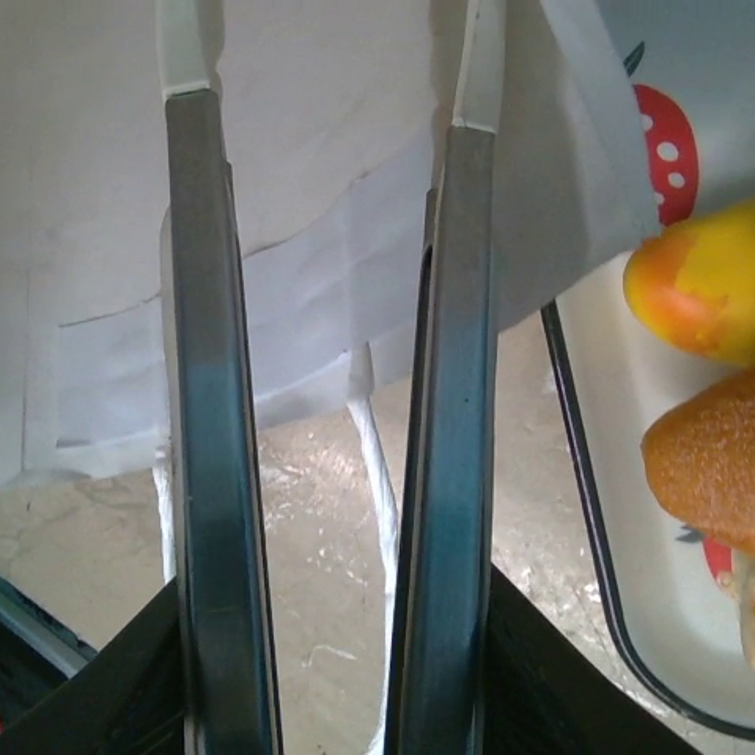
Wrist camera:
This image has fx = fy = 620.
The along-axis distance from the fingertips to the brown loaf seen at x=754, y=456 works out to 1.8 in.
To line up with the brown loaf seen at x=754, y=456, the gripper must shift right.
